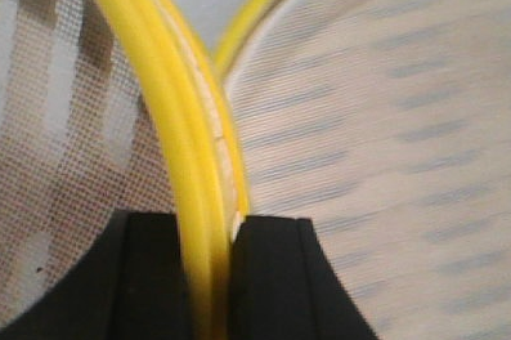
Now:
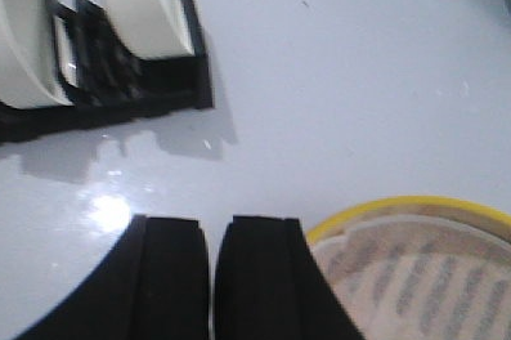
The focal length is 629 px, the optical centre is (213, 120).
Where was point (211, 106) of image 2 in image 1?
out of view
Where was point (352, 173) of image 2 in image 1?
out of view
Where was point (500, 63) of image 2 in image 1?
out of view
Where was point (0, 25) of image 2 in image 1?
out of view
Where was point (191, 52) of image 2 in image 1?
out of view
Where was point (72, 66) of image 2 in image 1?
out of view
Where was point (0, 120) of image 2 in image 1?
out of view
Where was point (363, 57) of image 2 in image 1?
out of view
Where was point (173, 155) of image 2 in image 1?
out of view
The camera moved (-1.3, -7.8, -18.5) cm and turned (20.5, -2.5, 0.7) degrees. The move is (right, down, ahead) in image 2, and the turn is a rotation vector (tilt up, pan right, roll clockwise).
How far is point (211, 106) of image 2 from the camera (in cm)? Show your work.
Same point in image 1: out of view, so can't triangulate
Depth ≈ 56.9 cm
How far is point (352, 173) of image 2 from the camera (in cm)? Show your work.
Same point in image 1: out of view, so can't triangulate
Depth ≈ 53.6 cm
